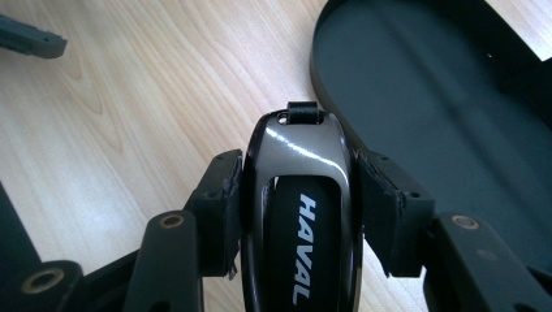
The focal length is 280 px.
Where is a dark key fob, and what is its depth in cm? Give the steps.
Location: (301, 239)
Endpoints: (242, 207), (352, 207)
Apparent size = 352 − 242 = 110 px
True size ≈ 3.2 cm
Distance from the camera = focal length × true size / apparent size = 280 × 3.2 / 110 = 8.1 cm
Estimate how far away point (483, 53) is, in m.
0.253
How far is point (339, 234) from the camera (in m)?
0.080
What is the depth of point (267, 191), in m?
0.081
